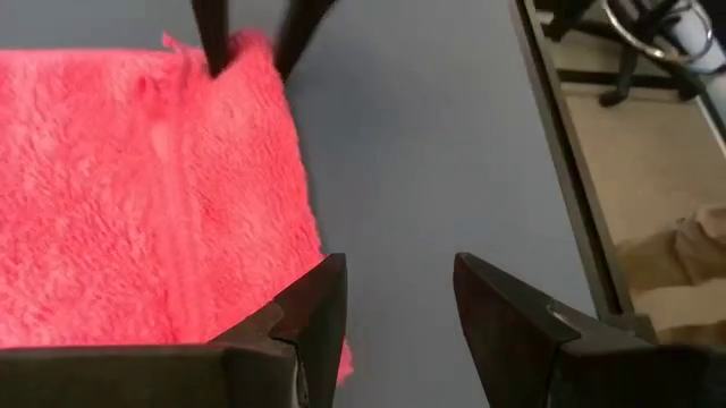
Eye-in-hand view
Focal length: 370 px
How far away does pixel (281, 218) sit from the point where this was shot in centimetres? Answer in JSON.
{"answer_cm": 14.6}
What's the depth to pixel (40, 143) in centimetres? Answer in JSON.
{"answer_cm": 14.0}
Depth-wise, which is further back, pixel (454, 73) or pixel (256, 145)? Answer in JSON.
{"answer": "pixel (454, 73)"}
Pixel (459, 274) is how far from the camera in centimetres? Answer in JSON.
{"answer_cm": 10.0}
